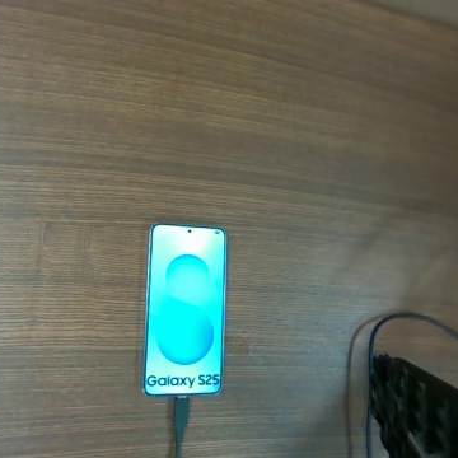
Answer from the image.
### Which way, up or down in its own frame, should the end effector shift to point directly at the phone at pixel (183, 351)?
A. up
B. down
B

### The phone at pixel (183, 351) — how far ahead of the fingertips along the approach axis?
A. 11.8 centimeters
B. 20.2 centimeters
B

